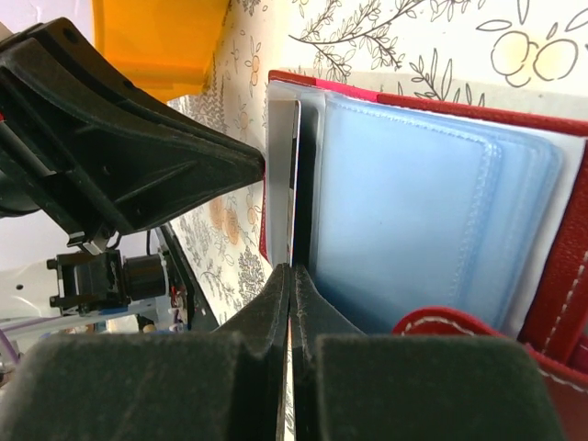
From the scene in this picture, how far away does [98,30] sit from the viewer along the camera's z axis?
0.708ft

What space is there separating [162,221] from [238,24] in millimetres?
129

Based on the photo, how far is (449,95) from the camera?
0.097 meters

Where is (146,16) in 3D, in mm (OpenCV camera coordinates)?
(-91, -128, 219)

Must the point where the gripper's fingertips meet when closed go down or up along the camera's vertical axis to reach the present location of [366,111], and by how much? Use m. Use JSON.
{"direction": "up", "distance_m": 0.054}

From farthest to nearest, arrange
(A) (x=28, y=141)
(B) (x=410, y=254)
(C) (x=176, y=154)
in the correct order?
(C) (x=176, y=154) > (A) (x=28, y=141) > (B) (x=410, y=254)

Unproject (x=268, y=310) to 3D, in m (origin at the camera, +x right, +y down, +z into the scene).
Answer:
(-0.007, 0.022, 0.093)

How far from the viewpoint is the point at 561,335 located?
6.9 cm

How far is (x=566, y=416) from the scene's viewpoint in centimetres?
6.4

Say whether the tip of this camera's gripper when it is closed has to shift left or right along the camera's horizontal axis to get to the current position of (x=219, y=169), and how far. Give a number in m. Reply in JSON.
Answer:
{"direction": "left", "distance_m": 0.039}

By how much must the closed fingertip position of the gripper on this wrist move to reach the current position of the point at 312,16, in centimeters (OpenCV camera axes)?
(0.9, -10.7, 0.0)

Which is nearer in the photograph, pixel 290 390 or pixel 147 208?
pixel 290 390

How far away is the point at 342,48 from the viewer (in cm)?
13.5

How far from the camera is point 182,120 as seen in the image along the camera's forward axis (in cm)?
18.8

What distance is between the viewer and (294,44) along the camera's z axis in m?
0.165

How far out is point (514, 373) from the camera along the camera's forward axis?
0.031 metres

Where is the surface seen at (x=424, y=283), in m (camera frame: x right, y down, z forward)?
(0.034, 0.015, 0.093)

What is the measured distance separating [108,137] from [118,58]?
0.100 meters

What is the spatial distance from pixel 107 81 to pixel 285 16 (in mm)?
92

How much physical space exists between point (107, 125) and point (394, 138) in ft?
0.429

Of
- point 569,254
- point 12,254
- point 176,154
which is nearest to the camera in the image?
point 569,254

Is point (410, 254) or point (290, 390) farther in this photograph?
point (410, 254)

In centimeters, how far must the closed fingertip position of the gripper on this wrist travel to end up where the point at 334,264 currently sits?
2.9

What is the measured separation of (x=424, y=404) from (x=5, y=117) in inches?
7.20

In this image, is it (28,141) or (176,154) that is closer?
(28,141)

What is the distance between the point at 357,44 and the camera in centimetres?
12.7

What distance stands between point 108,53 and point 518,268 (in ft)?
0.855
